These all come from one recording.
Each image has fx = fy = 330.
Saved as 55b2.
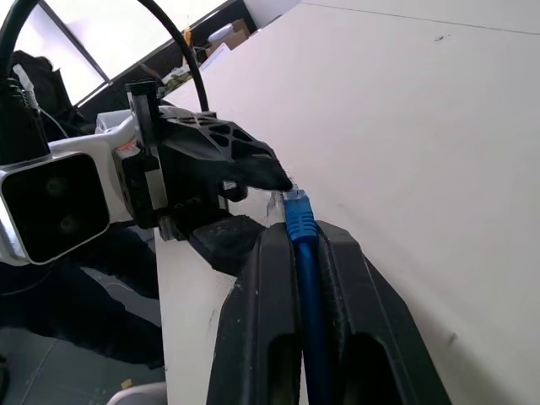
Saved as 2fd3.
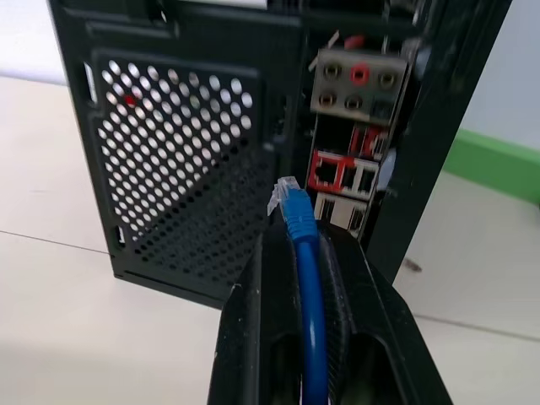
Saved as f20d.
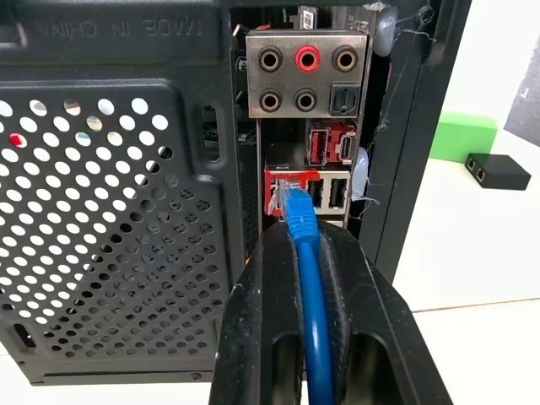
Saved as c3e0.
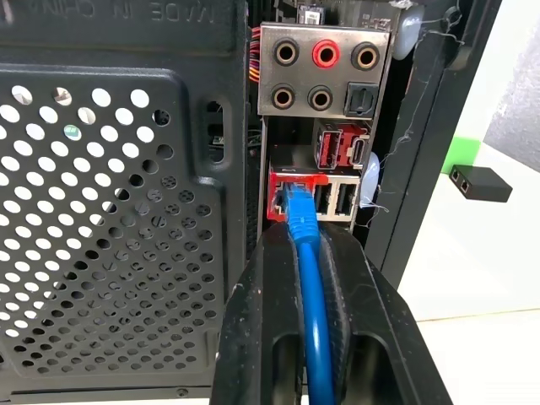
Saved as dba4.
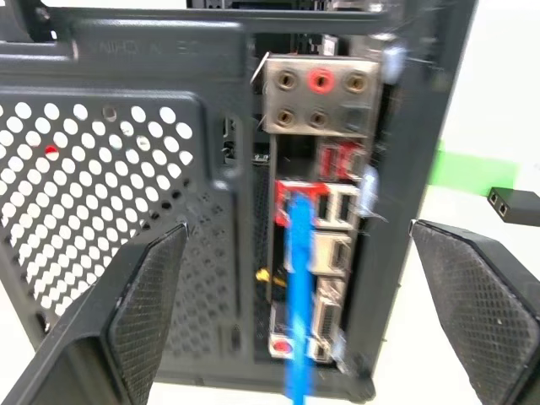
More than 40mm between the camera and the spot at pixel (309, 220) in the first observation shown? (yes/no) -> yes
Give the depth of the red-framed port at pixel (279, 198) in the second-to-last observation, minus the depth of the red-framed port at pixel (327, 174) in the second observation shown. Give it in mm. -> -43mm
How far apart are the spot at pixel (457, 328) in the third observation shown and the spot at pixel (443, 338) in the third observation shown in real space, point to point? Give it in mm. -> 14mm
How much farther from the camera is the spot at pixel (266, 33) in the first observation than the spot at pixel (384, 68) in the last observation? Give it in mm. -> 521mm
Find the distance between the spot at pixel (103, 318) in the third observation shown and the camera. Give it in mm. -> 160mm
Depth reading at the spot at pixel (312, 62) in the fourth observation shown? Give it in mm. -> 98mm
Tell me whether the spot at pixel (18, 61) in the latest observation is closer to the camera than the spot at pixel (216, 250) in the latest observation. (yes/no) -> yes
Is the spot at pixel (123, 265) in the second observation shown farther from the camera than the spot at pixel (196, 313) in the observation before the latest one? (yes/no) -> yes
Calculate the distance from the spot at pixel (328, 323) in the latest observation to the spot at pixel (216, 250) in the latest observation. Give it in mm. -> 68mm
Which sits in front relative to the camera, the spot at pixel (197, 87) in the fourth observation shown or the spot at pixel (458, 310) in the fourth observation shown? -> the spot at pixel (197, 87) in the fourth observation shown
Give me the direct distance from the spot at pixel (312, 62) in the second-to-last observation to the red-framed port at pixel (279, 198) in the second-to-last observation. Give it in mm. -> 48mm
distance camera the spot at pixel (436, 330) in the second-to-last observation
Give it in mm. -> 219mm
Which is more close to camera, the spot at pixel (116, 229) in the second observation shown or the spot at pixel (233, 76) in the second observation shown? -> the spot at pixel (233, 76) in the second observation shown
